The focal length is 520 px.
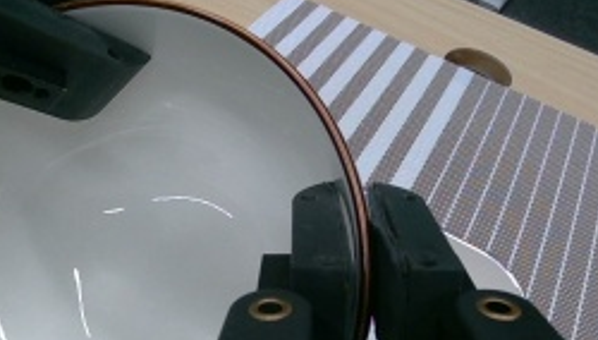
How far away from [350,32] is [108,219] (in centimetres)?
27.6

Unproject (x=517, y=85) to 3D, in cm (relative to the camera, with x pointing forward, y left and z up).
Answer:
(36.2, -15.3, 5.9)

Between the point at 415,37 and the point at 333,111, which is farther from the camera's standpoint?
the point at 415,37

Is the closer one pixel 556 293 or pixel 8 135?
pixel 8 135

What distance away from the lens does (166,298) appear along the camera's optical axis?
0.450ft

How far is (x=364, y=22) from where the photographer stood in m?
0.387

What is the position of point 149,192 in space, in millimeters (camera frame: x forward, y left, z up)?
(140, 40, -6)

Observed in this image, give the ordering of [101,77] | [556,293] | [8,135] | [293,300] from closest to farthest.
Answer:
[293,300] < [101,77] < [8,135] < [556,293]

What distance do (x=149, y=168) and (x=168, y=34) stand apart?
0.048 m

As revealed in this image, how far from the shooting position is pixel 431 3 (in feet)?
1.369

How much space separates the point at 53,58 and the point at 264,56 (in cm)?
4.2

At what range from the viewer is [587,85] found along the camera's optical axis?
373 mm

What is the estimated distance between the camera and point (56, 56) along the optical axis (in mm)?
102

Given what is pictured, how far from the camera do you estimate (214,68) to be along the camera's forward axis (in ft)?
0.352

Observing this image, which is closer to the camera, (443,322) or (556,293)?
(443,322)

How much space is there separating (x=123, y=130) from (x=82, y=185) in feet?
0.062

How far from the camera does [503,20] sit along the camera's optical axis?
16.28 inches

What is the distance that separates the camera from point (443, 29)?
394mm

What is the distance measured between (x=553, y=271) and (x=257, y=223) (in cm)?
19.4

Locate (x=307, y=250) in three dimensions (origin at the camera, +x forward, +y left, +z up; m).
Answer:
(0.076, -0.001, -0.012)

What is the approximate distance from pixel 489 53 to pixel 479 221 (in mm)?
159

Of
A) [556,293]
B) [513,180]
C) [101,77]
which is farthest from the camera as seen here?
[513,180]

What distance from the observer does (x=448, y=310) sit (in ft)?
0.226
